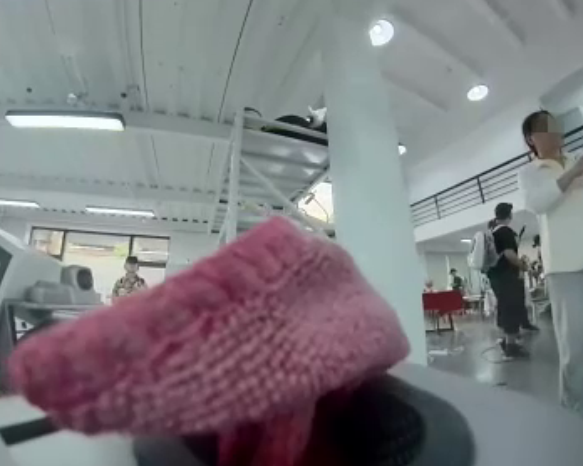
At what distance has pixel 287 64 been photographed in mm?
1757

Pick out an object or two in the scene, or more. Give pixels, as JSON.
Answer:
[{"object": "pink cloth", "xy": [210, 339]}]

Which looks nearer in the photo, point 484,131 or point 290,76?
point 290,76

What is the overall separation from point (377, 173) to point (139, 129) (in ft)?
7.581

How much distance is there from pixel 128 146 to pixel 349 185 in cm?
299.0

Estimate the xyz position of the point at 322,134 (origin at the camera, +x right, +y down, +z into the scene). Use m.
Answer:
(0.147, -0.485, 1.191)

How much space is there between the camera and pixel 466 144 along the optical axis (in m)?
5.358

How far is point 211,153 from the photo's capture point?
302.0cm

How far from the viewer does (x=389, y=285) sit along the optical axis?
83.3cm

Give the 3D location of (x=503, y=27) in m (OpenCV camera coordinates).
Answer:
(3.890, -3.924, 2.964)

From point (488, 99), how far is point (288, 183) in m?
6.175

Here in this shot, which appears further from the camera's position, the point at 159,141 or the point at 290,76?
the point at 159,141

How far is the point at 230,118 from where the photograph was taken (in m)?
2.368

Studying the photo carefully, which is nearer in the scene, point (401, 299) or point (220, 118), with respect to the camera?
point (401, 299)

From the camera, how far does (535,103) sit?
3.704 m

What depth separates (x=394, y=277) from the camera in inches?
33.40

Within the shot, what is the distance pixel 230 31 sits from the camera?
1.457m

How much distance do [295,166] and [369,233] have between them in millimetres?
742
